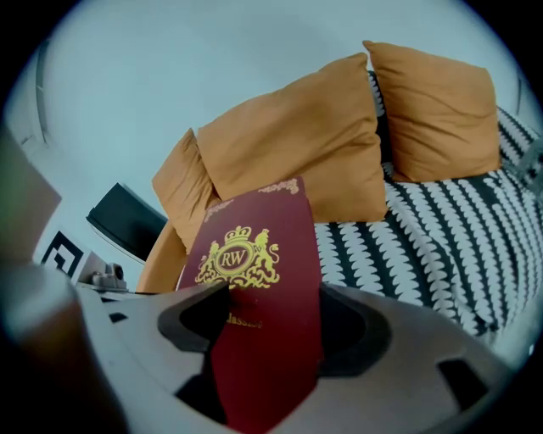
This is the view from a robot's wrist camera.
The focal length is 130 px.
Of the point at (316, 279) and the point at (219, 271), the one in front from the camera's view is the point at (316, 279).
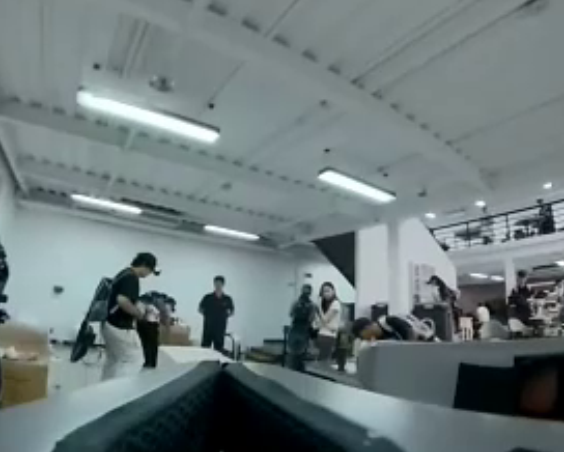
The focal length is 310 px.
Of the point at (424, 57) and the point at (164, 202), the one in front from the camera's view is the point at (424, 57).
